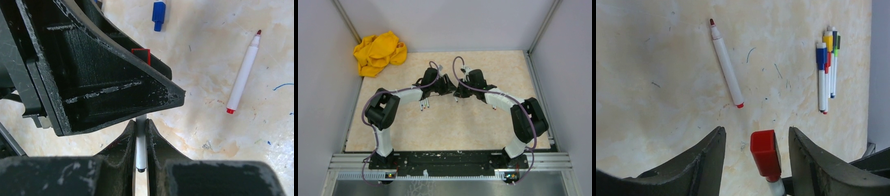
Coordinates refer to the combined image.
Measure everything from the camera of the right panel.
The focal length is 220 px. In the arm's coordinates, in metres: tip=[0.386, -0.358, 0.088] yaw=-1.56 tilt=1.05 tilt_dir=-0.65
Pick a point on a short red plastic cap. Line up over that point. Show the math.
Short red plastic cap: pixel (764, 152)
Spot straight below the gripper: (698, 118)
Gap right in the picture ≈ -0.028 m, ignoring height (the point only appears right of the landing spot because of the viewpoint)
Gap up in the picture ≈ 0.000 m
Picture right, in the arm's axes = (cos(yaw), sin(yaw)) = (cos(-1.56), sin(-1.56)) = (0.011, -1.000)
Picture up, in the arm's axes = (-sin(yaw), cos(yaw)) = (1.000, 0.011)
Move = gap right · picture right + gap up · picture up = -0.028 · (0.011, -1.000) + 0.000 · (1.000, 0.011) = (0.000, 0.028) m
Goal = tip + move = (0.386, -0.358) + (0.000, 0.028) = (0.386, -0.330) m
Distance to move = √(0.000² + 0.028²) = 0.028 m
Lined up before the move (within 0.02 m)? 0.028 ≥ 0.02, so no
